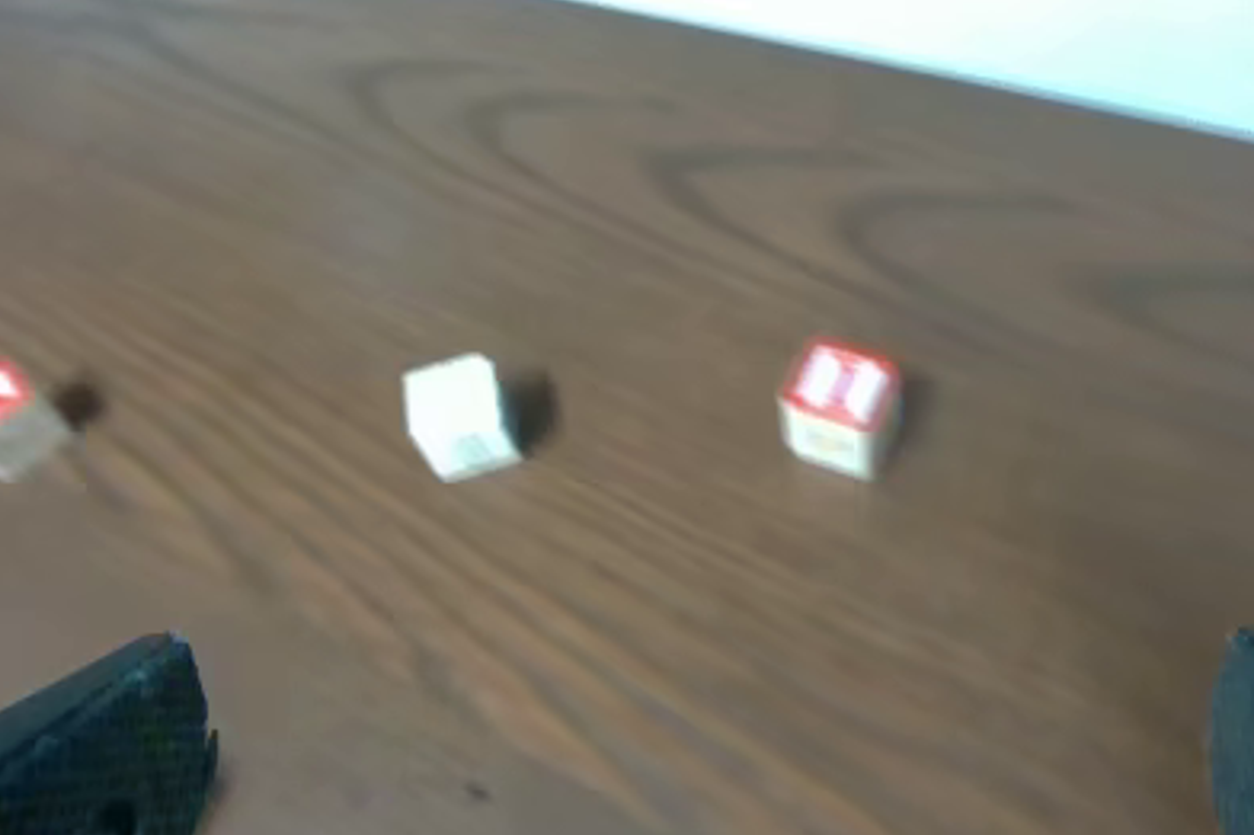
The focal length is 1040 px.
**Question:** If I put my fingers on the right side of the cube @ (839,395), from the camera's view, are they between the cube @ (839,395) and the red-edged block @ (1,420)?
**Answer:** No

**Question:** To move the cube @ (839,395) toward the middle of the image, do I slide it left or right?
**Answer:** Left

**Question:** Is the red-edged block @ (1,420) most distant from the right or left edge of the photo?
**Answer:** Right

